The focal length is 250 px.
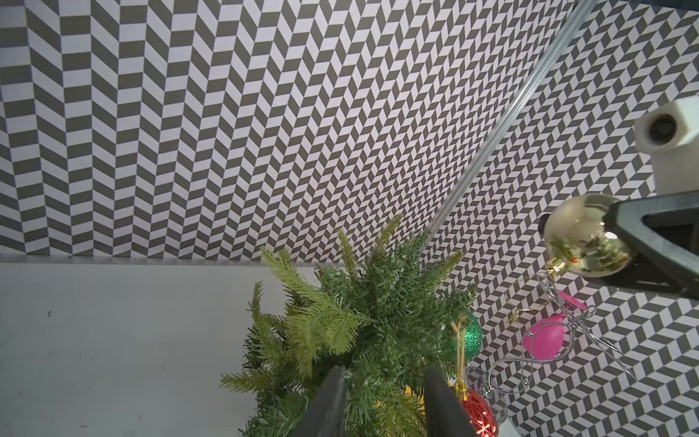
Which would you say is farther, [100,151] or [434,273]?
[100,151]

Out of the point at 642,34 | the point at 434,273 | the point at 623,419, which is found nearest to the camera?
the point at 434,273

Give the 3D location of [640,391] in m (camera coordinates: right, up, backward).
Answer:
(0.646, -0.359, -0.486)

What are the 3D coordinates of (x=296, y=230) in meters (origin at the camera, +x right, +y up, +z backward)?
(-0.135, -0.033, -0.675)

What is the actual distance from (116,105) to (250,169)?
0.204m

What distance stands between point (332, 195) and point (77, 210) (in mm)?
461

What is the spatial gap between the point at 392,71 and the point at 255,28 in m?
0.263

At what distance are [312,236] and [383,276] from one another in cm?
48.9

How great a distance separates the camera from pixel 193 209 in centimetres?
54.4

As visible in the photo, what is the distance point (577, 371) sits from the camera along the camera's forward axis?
576mm

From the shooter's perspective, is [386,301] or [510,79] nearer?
[386,301]

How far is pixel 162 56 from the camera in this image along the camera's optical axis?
1.325 feet

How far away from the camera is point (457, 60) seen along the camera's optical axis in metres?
0.583

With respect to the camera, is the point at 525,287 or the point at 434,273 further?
the point at 525,287

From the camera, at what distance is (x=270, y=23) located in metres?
0.420

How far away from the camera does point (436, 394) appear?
0.238 ft

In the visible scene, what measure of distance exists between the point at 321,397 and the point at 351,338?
154mm

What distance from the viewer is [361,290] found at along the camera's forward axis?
24.3 centimetres

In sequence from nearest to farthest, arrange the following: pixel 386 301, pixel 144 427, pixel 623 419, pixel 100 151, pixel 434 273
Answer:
pixel 386 301 < pixel 434 273 < pixel 144 427 < pixel 100 151 < pixel 623 419

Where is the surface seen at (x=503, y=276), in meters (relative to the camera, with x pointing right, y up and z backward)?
(0.480, -0.168, -0.740)

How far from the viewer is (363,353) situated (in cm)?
21.3

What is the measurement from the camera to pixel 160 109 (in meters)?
0.437

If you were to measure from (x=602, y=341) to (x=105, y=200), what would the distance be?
3.538 ft
